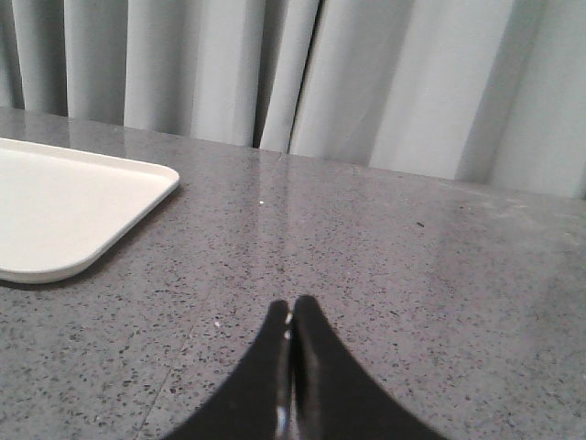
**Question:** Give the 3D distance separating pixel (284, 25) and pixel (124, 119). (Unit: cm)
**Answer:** roughly 26.9 cm

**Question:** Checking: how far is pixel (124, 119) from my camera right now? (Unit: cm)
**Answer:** Depth: 66.3 cm.

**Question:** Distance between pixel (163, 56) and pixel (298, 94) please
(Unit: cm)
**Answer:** Around 19.6 cm, point to point.

